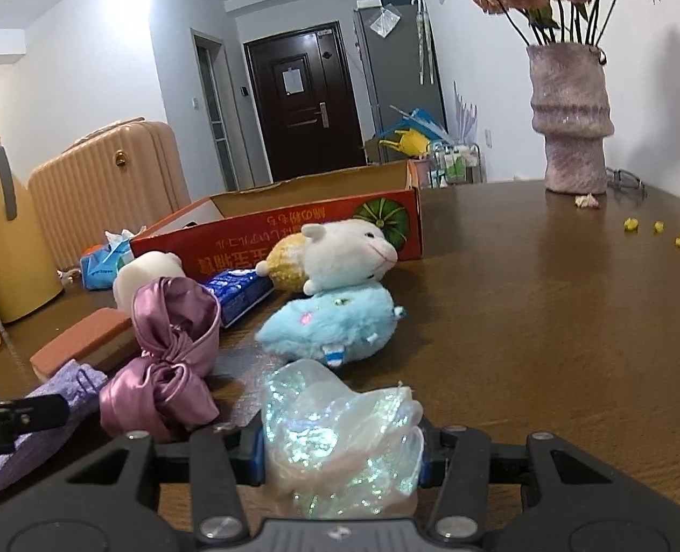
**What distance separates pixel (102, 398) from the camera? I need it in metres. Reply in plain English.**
Seen from the camera, pixel (102, 398) lies at a depth of 0.19 m.

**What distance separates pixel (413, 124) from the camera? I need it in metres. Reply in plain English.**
Seen from the camera, pixel (413, 124) lies at a depth of 2.60 m.

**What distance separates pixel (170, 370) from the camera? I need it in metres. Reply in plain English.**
Seen from the camera, pixel (170, 370) lies at a depth of 0.22 m.

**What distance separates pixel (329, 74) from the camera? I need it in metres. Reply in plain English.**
Seen from the camera, pixel (329, 74) lies at a depth of 4.48 m.

